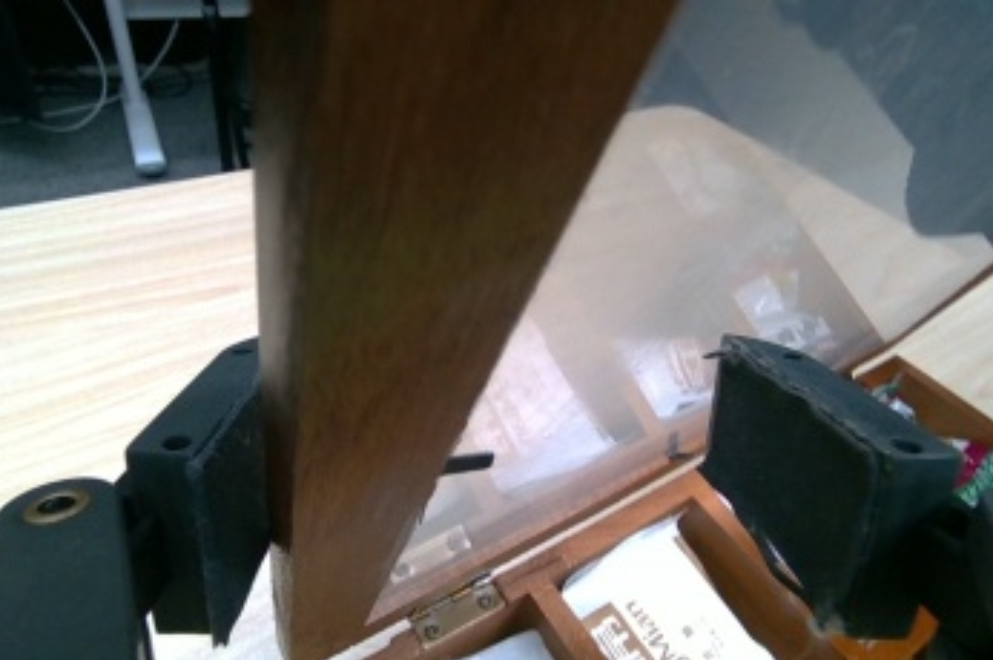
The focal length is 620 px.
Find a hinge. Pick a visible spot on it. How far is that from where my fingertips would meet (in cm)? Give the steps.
Where the fingertips would meet: pixel (512, 379), depth ≈ 11.2 cm
Hinge: pixel (454, 612), depth ≈ 15.6 cm
Forward = object depth - fingertip depth = 15.6 - 11.2 = 4.4 cm
Right of the fingertips ≈ -1.0 cm
Down from the fingertips ≈ 6.1 cm
Distance = sqrt(forward^2 + right^2 + down^2) = sqrt(4.4^2 + (-1.0)^2 + 6.1^2) = 7.6 cm
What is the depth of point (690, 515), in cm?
18.9
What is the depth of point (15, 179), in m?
1.438
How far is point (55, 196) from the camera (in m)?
1.407
